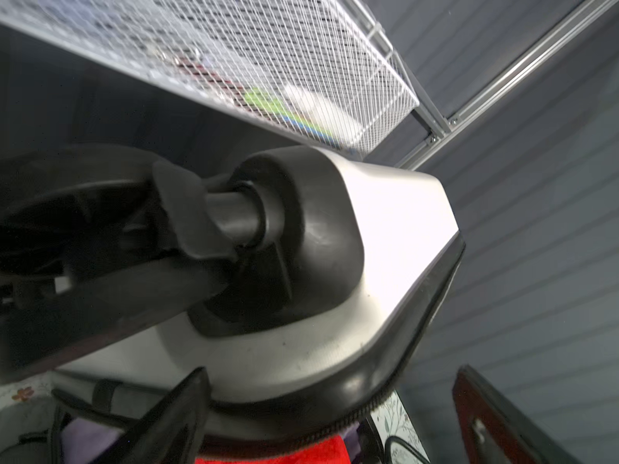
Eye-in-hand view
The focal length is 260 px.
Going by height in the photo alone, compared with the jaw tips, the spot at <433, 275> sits higher.
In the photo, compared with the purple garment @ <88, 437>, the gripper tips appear higher.
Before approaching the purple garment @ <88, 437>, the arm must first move 8.5 in to the left and 6.7 in down.
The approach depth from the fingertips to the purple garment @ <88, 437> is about 2.8 in.
